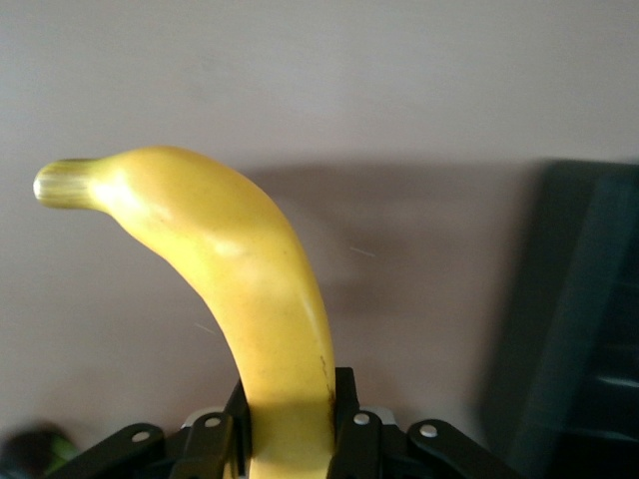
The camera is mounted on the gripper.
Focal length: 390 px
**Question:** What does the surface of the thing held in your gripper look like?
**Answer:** It is smooth and shiny, with a thin dark crack-like line near its right edge.

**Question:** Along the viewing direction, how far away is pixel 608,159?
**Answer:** about 257 millimeters

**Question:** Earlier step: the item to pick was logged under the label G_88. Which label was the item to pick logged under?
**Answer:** It was logged under the label G_88.

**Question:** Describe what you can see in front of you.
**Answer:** A shiny yellow banana is held upright between the black jaws of your gripper, with its stem end pointing to the left. Behind it is a plain greyish wall with a shadow on it. A blurry dark object stands on the right, and a small dark and green shape is at the bottom left.

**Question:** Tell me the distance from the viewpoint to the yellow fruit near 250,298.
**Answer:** about 115 millimeters

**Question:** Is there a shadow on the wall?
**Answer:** Yes, there is a soft, darker shadow on the wall.

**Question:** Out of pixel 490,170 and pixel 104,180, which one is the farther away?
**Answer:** pixel 490,170

